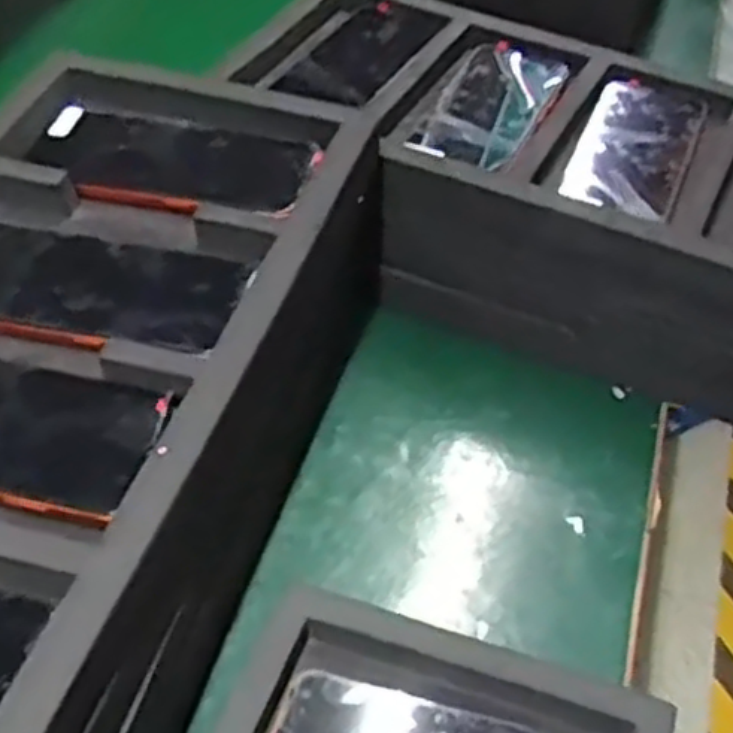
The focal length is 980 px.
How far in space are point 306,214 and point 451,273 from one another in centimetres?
17.2

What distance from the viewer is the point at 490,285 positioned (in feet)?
2.307

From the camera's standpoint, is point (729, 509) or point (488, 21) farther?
point (729, 509)

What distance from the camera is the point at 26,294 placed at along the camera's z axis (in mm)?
539

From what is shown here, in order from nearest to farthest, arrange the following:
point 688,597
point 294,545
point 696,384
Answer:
1. point 294,545
2. point 696,384
3. point 688,597

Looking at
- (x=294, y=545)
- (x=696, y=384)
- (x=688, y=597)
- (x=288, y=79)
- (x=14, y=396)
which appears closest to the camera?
(x=14, y=396)

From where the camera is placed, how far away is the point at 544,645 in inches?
21.24

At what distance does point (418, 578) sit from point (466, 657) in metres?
0.075

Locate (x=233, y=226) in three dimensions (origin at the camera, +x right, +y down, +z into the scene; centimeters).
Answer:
(-7.2, -7.6, 55.7)

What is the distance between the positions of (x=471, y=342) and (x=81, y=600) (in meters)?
0.411

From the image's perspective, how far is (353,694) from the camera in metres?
0.502

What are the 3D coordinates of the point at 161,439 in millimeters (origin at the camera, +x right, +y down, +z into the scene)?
(-91, 33, 443)

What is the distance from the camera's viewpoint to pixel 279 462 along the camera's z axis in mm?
614

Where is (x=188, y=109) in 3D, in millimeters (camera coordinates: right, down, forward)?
(-114, -165, 668)

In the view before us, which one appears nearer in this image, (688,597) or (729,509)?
(688,597)

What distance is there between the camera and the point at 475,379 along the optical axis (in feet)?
2.346

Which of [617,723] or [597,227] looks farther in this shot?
[597,227]

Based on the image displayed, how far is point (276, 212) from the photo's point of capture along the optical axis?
59.3 centimetres

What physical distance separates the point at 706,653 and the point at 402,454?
92.1cm

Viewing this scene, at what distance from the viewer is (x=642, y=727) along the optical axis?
1.576ft

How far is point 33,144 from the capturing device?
25.15 inches

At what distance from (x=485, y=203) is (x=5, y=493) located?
364 millimetres

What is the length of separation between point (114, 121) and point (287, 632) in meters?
0.343
